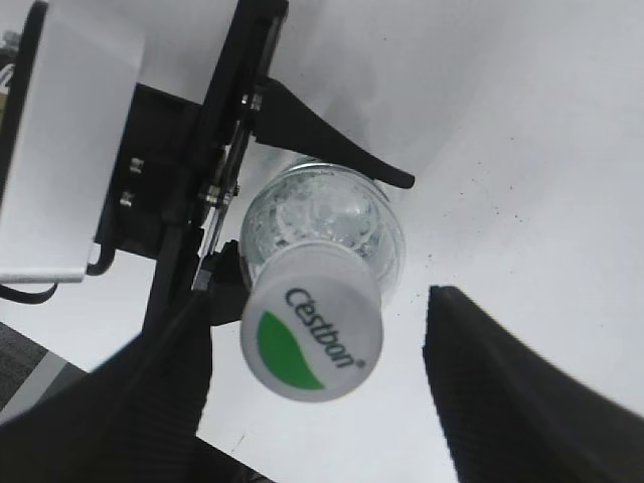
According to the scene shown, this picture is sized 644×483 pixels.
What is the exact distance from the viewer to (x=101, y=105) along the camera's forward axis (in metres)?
0.120

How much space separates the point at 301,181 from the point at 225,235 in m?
0.131

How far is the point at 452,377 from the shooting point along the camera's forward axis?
102 mm

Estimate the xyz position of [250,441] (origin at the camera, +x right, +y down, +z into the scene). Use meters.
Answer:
(-0.047, 0.139, 0.318)

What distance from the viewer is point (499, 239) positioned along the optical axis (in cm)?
26.8

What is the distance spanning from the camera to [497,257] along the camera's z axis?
270 mm

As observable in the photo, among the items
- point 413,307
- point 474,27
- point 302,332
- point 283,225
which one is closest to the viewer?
point 302,332

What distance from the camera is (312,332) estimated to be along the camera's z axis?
0.111 m

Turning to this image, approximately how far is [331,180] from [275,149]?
10.9 centimetres

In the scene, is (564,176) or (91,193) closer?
(91,193)

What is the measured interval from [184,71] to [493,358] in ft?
0.762

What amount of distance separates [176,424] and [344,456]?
9.56 inches

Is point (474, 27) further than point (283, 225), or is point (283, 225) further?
point (474, 27)

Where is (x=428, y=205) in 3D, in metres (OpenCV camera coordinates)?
(0.056, -0.009, 0.268)

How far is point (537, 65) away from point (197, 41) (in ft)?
0.568

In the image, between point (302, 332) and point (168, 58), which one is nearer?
point (302, 332)

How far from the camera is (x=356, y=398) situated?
0.301 metres

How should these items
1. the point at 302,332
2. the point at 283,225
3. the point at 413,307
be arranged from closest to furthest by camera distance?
the point at 302,332
the point at 283,225
the point at 413,307

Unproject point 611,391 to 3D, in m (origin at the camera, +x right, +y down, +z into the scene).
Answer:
(0.162, 0.095, 0.281)

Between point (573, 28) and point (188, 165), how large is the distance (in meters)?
0.193

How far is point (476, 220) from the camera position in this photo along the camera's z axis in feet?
0.874

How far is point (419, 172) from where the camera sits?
0.264 metres

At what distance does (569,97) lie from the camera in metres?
0.247
